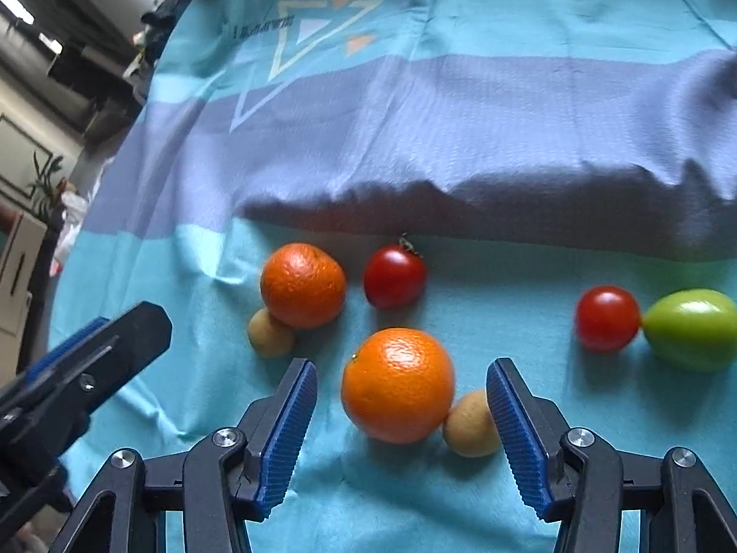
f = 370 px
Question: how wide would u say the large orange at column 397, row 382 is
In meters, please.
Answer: 0.041m

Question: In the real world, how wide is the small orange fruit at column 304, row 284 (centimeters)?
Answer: 4.1cm

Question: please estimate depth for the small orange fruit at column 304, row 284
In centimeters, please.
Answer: 16.2cm

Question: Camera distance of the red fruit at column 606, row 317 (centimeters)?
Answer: 12.6cm

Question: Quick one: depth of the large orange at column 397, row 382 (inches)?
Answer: 4.8in

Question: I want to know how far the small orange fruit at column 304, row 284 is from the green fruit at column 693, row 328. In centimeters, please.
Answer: 16.1cm

